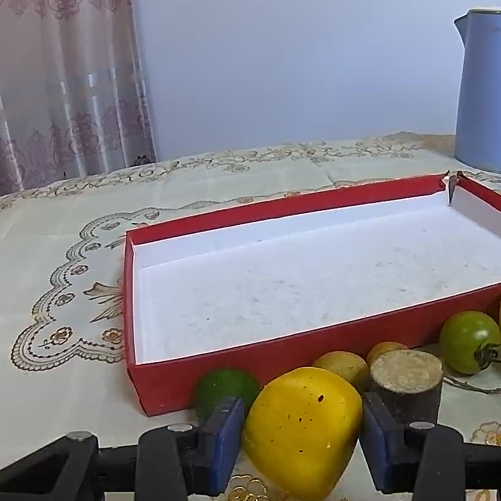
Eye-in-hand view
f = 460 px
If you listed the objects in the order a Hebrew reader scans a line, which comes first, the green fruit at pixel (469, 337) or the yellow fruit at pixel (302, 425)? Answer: The green fruit.
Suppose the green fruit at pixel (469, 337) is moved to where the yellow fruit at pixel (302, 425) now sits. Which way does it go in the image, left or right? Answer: Left.
